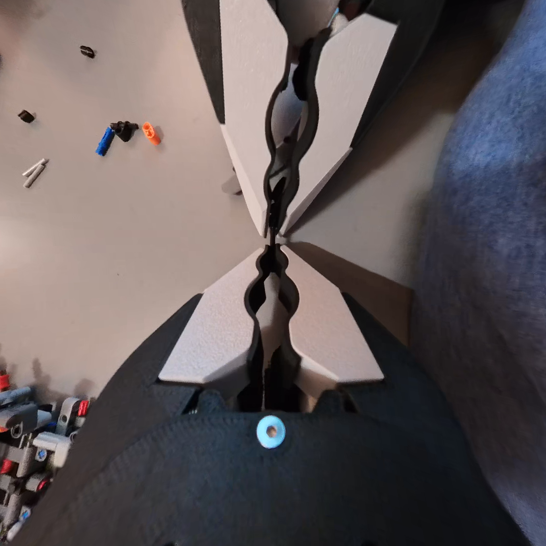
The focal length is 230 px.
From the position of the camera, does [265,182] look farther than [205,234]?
No

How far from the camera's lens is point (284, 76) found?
90mm

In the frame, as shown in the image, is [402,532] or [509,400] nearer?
[402,532]

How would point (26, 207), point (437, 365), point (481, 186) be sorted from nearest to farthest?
point (481, 186)
point (437, 365)
point (26, 207)

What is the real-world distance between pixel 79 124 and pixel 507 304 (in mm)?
313

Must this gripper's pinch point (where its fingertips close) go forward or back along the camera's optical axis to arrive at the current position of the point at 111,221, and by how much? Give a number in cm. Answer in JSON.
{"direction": "forward", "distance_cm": 2.9}

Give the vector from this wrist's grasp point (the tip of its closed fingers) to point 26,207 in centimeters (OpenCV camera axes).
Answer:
(-21.1, -4.1, 4.4)

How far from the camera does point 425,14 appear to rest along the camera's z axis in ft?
0.264

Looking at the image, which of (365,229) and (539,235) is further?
(365,229)

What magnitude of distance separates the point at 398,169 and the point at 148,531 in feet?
0.624

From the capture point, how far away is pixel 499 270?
0.246 feet

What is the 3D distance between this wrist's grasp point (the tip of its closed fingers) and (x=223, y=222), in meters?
0.044

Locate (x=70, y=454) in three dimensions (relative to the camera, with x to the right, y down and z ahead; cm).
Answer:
(-4.3, 3.9, 4.9)

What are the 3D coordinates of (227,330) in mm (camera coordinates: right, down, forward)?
(-16, 20, 78)

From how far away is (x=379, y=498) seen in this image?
0.133 feet

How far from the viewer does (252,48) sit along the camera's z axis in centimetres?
8.5

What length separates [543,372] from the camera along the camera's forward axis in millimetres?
65

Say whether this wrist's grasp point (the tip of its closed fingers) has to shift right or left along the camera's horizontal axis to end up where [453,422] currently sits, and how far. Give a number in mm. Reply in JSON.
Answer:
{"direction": "right", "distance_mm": 43}

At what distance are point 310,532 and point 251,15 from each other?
0.139m

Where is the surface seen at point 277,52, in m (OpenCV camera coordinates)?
(0.002, -0.083, 0.086)

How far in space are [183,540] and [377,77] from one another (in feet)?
0.472

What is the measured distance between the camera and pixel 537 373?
0.067 metres

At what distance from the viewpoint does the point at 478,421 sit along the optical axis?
89 mm

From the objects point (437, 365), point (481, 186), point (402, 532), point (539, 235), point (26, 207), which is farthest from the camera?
point (26, 207)

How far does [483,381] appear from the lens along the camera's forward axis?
8.5 cm

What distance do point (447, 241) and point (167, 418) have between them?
4.78 inches

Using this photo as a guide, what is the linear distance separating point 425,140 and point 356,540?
0.196 metres
